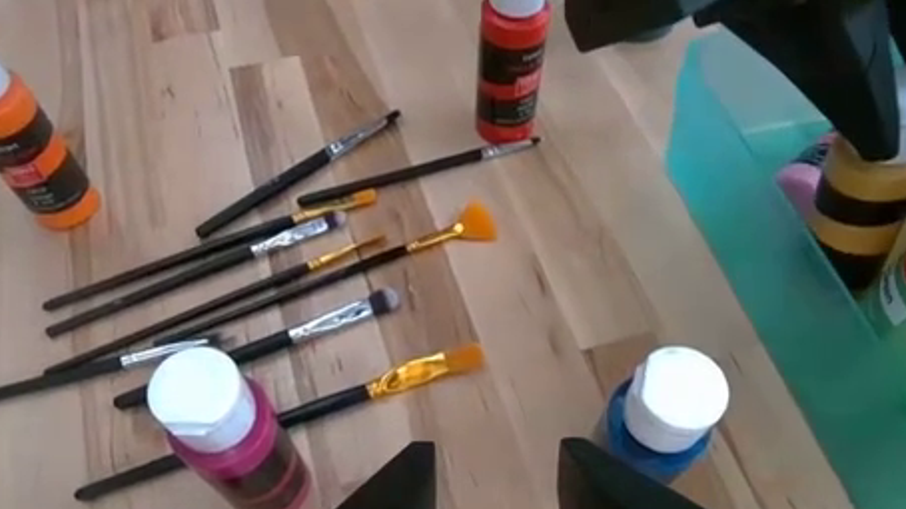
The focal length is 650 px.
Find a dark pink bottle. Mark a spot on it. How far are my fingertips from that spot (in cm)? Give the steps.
Where the fingertips would meet: at (508, 462), depth ≈ 10.9 cm
Dark pink bottle: at (214, 412), depth ≈ 18.5 cm
Forward = object depth - fingertip depth = 18.5 - 10.9 = 7.6 cm
Right of the fingertips ≈ -7.7 cm
Down from the fingertips ≈ -0.1 cm
Distance = √(forward² + right² + down²) = √(7.6² + (-7.7)² + (-0.1)²) = 10.8 cm
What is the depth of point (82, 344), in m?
0.306
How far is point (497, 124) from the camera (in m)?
0.355
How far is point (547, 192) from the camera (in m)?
0.352
